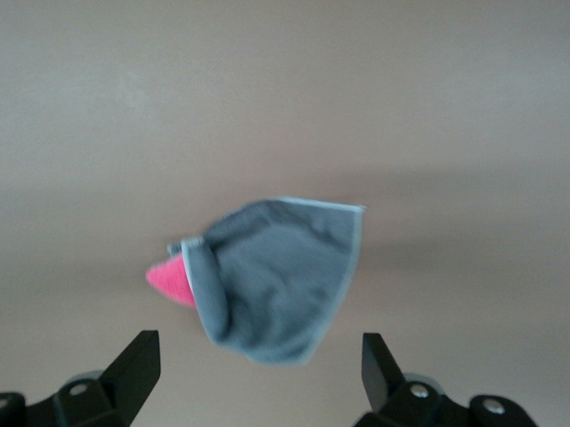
From the viewpoint of this shot, is the towel at (275, 280) under 50 centimeters away?
Answer: yes
From the viewpoint of this shot, is point (205, 112) under 20 centimeters away?
Answer: no
From the viewpoint of this shot, is point (509, 327) under 90 centimeters away?
Answer: yes
From the viewpoint of this shot, is point (187, 74) under 70 centimeters away?
Answer: yes
From the viewpoint of this shot, is point (440, 243) under 24 centimeters away?
Answer: no
